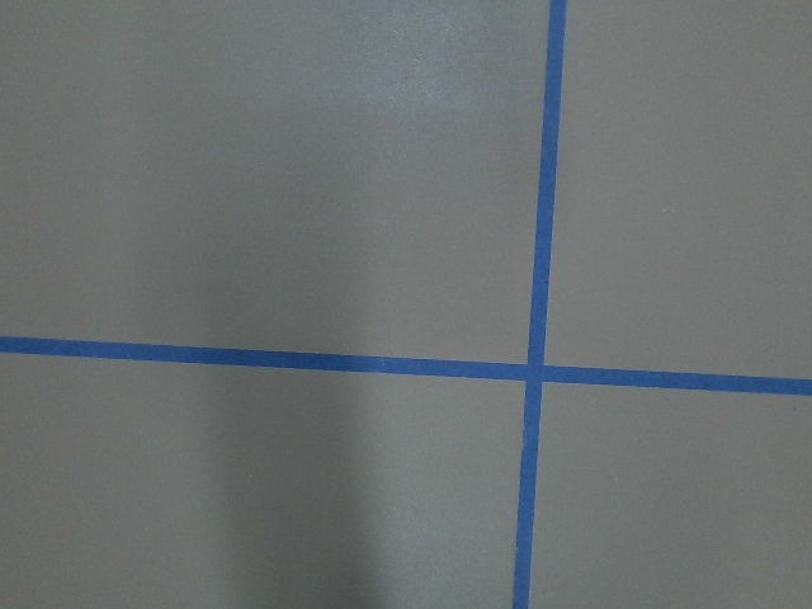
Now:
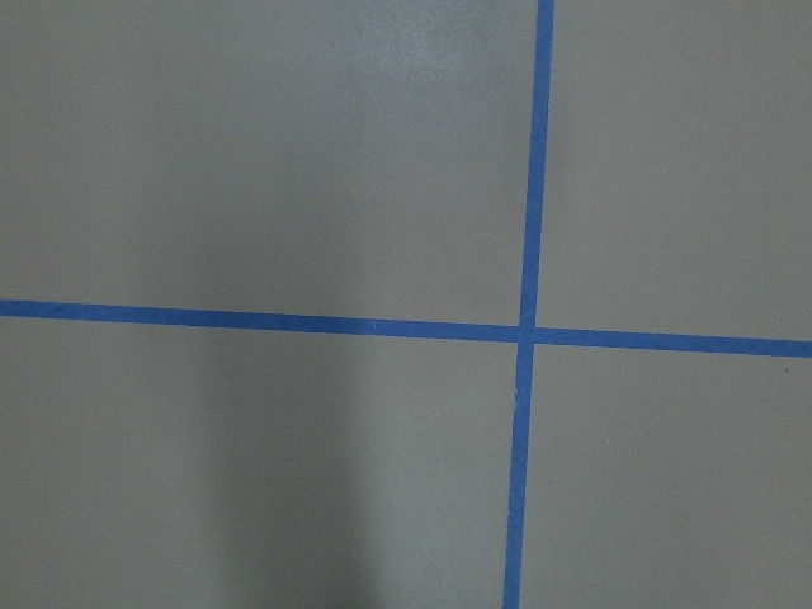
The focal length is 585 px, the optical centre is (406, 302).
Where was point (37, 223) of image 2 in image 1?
[49, 262]
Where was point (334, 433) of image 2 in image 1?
[343, 470]
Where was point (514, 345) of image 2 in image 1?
[522, 383]
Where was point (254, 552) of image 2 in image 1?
[264, 587]
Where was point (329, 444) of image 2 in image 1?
[338, 481]
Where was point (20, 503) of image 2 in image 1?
[33, 537]
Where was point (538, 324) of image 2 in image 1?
[546, 362]
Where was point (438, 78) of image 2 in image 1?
[447, 117]
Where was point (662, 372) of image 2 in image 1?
[670, 410]
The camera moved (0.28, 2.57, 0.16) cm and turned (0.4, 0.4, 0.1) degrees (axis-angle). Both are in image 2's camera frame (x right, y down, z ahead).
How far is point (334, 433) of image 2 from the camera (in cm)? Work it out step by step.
Same point in image 1: (343, 470)
Lens distortion: small
With the camera's turn undone = (343, 470) rotated by (-0.4, -0.4, -0.1) degrees = (339, 475)
Parallax in y = 475 - 433 = 42 px
Pixels from centre = 475 - 302 = 173 px
Depth = (focal length * move down - pixels from centre * move ahead) / parallax = (585 * 2.57 - 173 * 0.16) / 42 = (1503.45 - 27.68) / 42 = 1475.77 / 42 = 35.1 cm
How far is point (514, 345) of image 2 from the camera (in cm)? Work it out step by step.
Same point in image 1: (522, 383)
Lens distortion: small
With the camera's turn undone = (522, 383) rotated by (-0.4, -0.4, -0.1) degrees = (518, 387)
Parallax in y = 387 - 345 = 42 px
Pixels from centre = 387 - 302 = 85 px
Depth = (focal length * move down - pixels from centre * move ahead) / parallax = (585 * 2.57 - 85 * 0.16) / 42 = (1503.45 - 13.6) / 42 = 1489.85 / 42 = 35.5 cm
